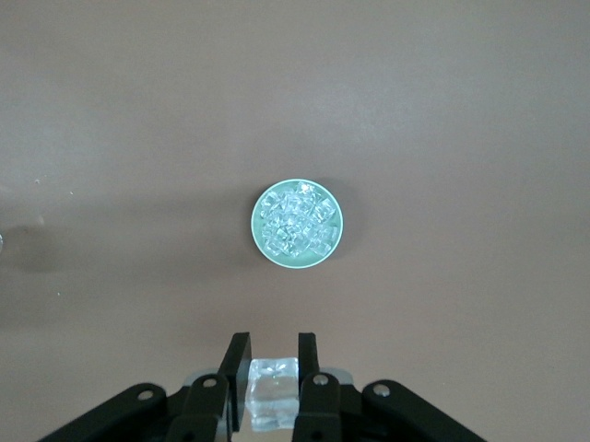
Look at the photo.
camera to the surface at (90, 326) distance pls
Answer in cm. 62.2 cm
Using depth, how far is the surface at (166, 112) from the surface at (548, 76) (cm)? 57.5 cm
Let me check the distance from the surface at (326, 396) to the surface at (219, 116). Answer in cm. 50.3 cm
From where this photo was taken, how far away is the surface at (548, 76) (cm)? 52.4 cm
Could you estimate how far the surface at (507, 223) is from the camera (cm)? 57.1 cm
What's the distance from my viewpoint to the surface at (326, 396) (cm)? 10.8 cm
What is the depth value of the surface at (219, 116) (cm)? 54.4 cm
